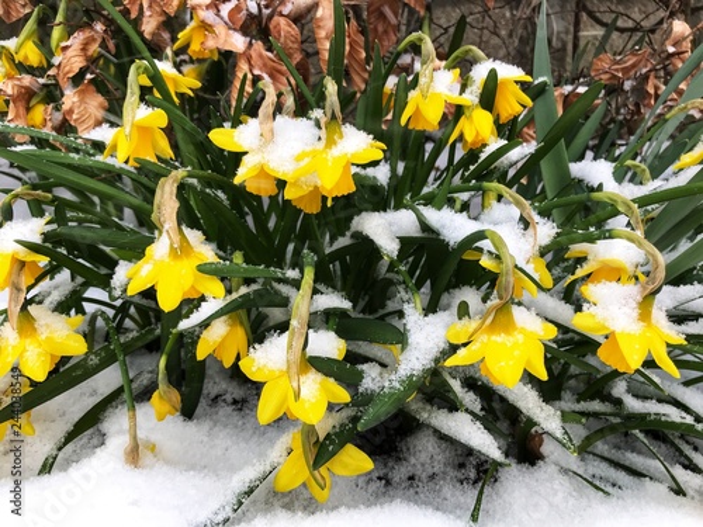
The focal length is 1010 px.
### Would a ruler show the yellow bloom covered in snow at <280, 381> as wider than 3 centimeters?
Yes

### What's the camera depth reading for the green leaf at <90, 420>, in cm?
Estimated at 61.0 centimeters.

